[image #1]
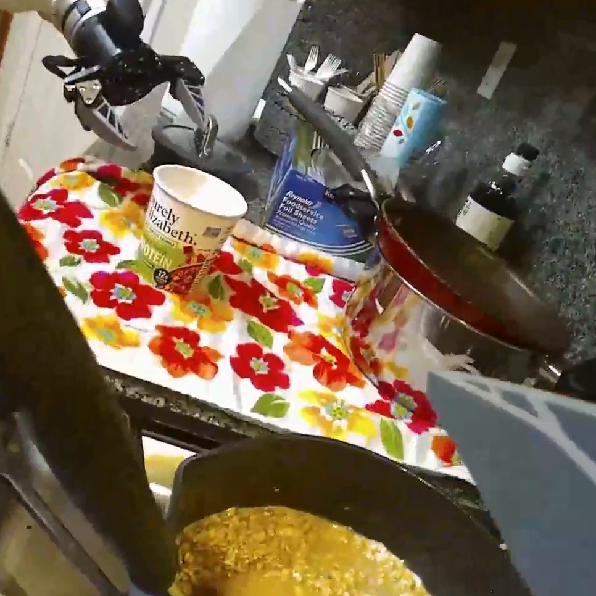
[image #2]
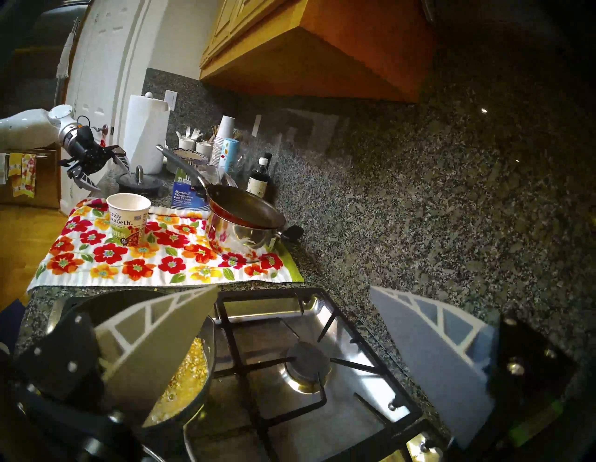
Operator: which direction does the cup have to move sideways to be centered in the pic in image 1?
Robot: right
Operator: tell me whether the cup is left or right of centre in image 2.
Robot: left
